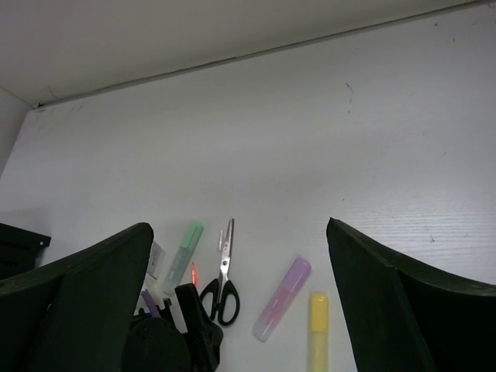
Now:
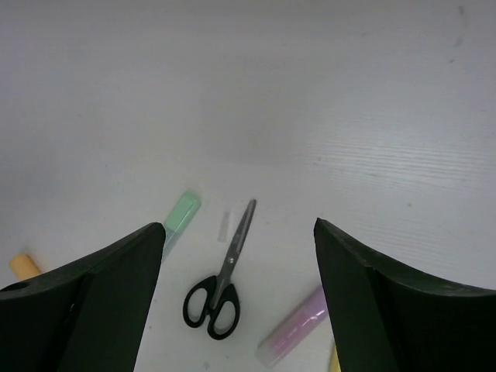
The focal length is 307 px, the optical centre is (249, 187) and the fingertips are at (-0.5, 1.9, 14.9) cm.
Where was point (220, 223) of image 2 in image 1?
[217, 239]
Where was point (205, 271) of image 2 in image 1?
[210, 276]
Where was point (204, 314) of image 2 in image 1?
[214, 310]
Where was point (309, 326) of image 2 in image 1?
[290, 298]
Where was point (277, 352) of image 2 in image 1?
[266, 322]
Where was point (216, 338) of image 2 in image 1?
[225, 324]
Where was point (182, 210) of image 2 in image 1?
[190, 233]
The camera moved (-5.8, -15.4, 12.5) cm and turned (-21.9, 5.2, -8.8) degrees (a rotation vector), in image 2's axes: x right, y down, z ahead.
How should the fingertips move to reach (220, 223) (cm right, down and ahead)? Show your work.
Same point in image 1: (217, 239)
Lens distortion: small
Corrected for the turn = (217, 239) rotated by (21.9, -5.2, 8.8) degrees = (189, 112)
Parallax in y = 112 - 223 = -111 px
Pixels from centre = 112 - 187 = -75 px
Depth = (focal length * move down - pixels from centre * move ahead) / parallax = (307 * (-15.4) - (-75) * 12.5) / (-111) = (-4727.8 - (-937.5)) / (-111) = -3790.3 / (-111) = 34.1 cm
Right of the camera = (x - centre x) * depth / focal length = (220 - 249) * 34.1 / 307 = -3.2 cm
Down from the camera = (y - centre y) * depth / focal length = (223 - 187) * 34.1 / 307 = 4.0 cm
From the fingertips = (right, down, depth) - fingertips = (-3.2, 4.0, 34.1) - (-0.5, 1.9, 14.9) = (-2.7, 2.1, 19.2) cm
Would closing now pinch that exact spot? no
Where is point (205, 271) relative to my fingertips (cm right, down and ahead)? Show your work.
Same point in image 1: (210, 276)
Lens distortion: small
Corrected for the turn = (210, 276) rotated by (21.9, -5.2, 8.8) degrees = (179, 148)
Parallax in y = 148 - 271 = -123 px
Pixels from centre = 148 - 187 = -39 px
Depth = (focal length * move down - pixels from centre * move ahead) / parallax = (307 * (-15.4) - (-39) * 12.5) / (-123) = (-4727.8 - (-487.5)) / (-123) = -4240.3 / (-123) = 34.5 cm
Right of the camera = (x - centre x) * depth / focal length = (205 - 249) * 34.5 / 307 = -4.9 cm
Down from the camera = (y - centre y) * depth / focal length = (271 - 187) * 34.5 / 307 = 9.4 cm
From the fingertips = (right, down, depth) - fingertips = (-4.9, 9.4, 34.5) - (-0.5, 1.9, 14.9) = (-4.4, 7.5, 19.6) cm
Would closing now pinch that exact spot? no
